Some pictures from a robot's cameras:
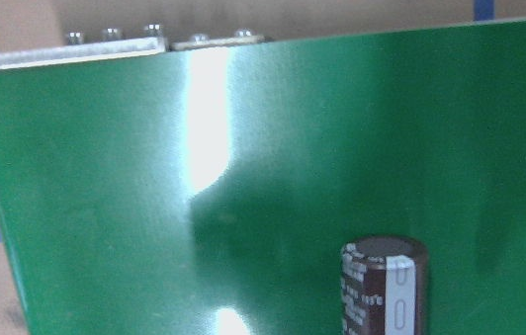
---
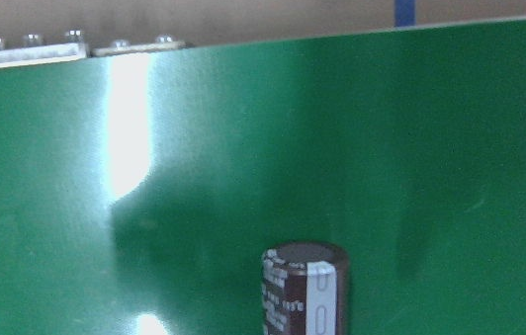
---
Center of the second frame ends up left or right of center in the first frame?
Right
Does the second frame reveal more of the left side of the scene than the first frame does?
No
